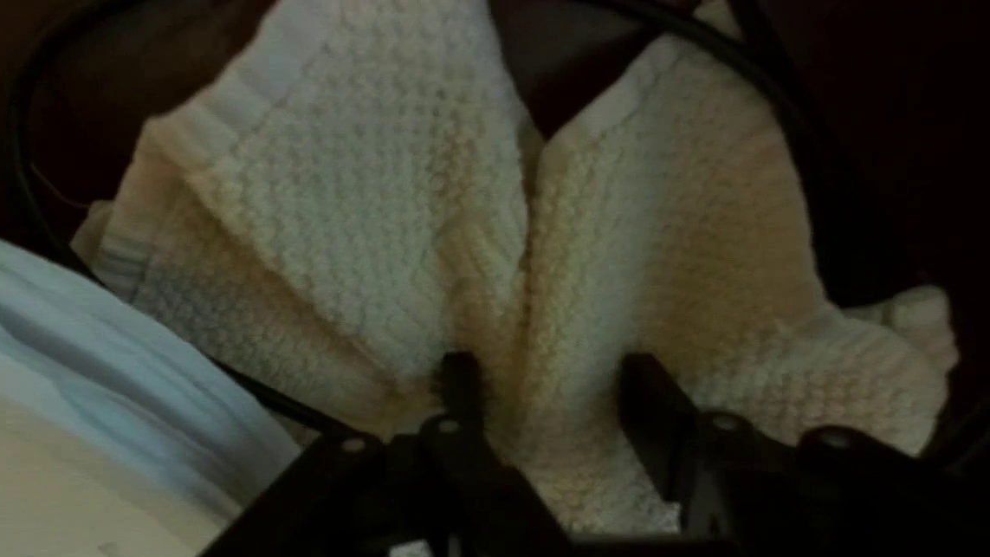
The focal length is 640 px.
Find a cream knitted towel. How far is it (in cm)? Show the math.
Location: (352, 230)
Edge pixels: (209, 87), (930, 428)
Apparent size = √((930 − 209)² + (428 − 87)²) = 798 px
Physical size ≈ 18.5 cm
Distance = focal length × physical size ÷ apparent size = 640 × 18.5 ÷ 798 = 14.8 cm
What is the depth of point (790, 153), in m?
0.15
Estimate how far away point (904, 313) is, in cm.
16.0
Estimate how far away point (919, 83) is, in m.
0.15
